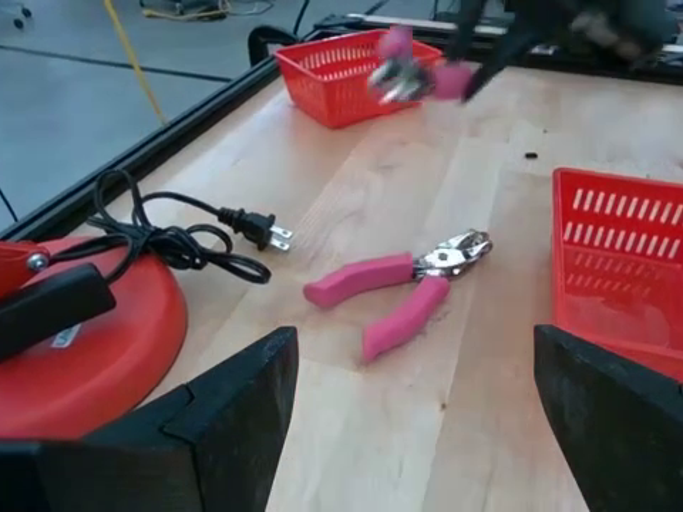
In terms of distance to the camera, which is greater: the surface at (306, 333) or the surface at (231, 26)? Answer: The surface at (231, 26).
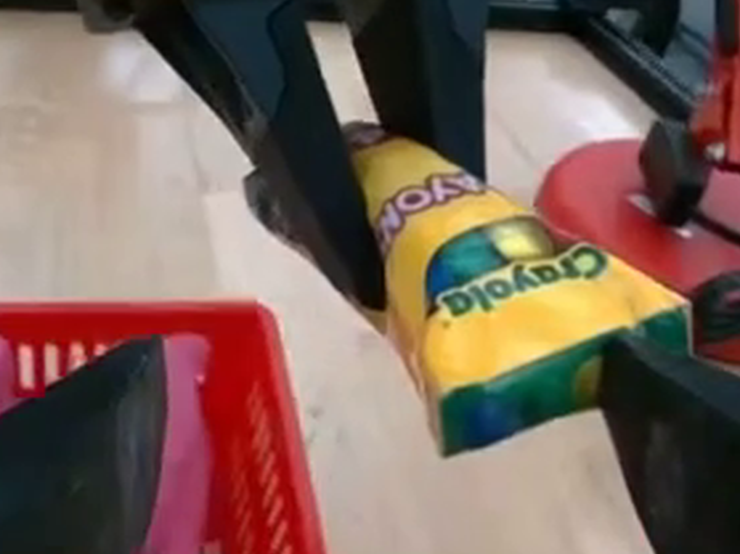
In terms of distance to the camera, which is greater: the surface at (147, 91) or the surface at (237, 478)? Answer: The surface at (147, 91).
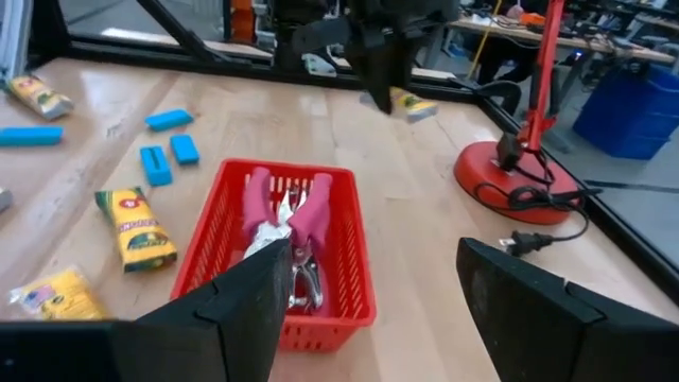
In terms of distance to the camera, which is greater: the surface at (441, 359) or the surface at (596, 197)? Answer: The surface at (596, 197).
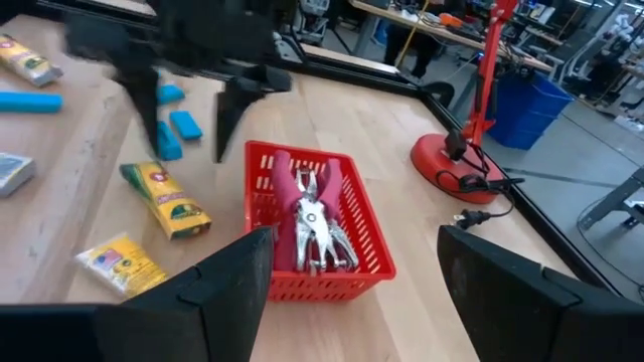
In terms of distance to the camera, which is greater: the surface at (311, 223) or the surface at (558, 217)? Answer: The surface at (558, 217).
